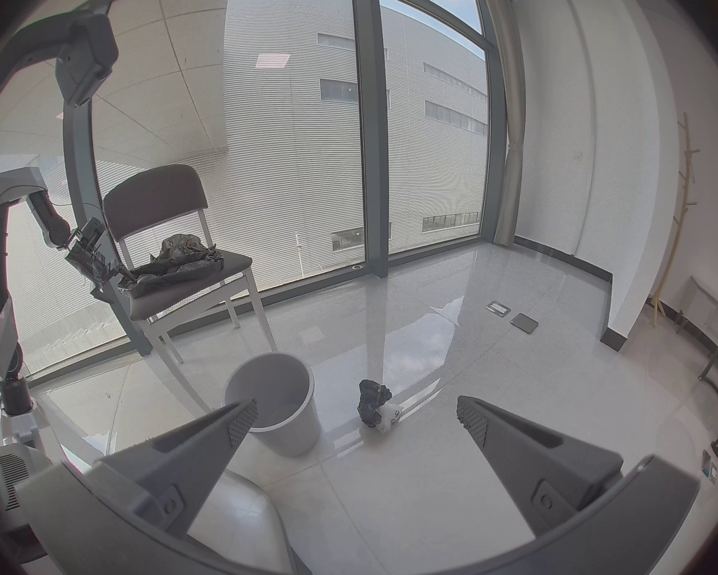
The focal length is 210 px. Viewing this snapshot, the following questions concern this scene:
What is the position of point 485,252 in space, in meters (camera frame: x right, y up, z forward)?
(1.163, 0.333, 1.788)

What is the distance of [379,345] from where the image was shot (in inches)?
34.21

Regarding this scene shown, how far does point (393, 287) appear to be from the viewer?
1.286 metres

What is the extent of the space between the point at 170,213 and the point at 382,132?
1079 millimetres

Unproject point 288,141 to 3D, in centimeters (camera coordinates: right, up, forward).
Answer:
(-36.0, 75.6, 94.6)

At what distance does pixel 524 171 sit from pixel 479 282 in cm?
149.7

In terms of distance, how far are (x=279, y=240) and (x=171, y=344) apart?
763mm

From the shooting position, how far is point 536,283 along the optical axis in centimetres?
126.5

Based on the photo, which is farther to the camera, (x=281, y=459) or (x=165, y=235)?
(x=165, y=235)

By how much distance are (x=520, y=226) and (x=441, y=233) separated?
102.4 centimetres

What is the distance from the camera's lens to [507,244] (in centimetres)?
190.2

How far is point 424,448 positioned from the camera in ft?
1.636

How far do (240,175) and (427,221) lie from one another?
4.495 feet

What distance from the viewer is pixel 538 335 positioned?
0.834 metres

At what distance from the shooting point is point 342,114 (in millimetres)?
1016

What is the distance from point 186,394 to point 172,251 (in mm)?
548

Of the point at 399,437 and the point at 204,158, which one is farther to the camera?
the point at 204,158

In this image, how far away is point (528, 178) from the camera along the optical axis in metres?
1.676

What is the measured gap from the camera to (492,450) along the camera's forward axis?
62mm

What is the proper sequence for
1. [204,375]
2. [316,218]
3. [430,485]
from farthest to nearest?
[316,218] → [204,375] → [430,485]

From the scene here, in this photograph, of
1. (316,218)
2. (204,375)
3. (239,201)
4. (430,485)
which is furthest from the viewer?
(316,218)

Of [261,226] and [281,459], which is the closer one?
[281,459]

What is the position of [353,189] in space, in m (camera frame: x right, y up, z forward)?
(-0.030, 0.601, 1.244)
